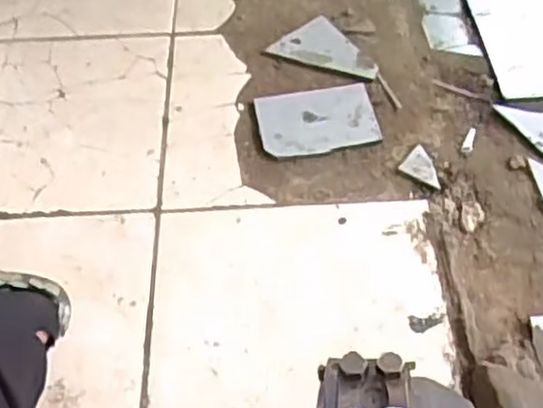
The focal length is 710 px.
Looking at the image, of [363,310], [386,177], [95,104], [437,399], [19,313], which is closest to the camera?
[437,399]

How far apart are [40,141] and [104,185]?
0.141 metres

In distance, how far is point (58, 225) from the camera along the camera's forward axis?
1.049m

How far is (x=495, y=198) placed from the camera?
103.6 centimetres

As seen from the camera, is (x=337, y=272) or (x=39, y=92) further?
(x=39, y=92)

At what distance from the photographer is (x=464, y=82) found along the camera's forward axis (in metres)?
1.182

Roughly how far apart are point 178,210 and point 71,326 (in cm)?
22.3

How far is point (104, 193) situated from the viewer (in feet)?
3.515

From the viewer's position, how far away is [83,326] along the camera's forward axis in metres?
0.948

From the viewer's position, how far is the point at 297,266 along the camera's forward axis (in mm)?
967

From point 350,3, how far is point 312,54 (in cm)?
16.0

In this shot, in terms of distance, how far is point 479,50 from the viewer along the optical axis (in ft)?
4.017

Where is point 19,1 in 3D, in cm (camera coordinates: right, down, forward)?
(-46.6, -37.5, 133.8)

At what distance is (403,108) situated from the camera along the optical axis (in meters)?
1.152

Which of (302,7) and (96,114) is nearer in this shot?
(96,114)

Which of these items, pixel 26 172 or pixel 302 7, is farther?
pixel 302 7

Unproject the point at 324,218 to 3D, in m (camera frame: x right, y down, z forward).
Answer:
(0.077, 0.021, 1.026)

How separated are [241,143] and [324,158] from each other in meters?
0.133

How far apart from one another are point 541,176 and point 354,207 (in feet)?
0.931

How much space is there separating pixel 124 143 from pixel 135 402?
1.381ft

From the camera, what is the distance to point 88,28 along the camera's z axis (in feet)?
4.215

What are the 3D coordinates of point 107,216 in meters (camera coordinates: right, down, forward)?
(-0.238, 0.018, 1.049)

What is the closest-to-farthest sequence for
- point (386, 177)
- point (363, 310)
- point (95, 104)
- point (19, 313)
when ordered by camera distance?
point (19, 313) → point (363, 310) → point (386, 177) → point (95, 104)
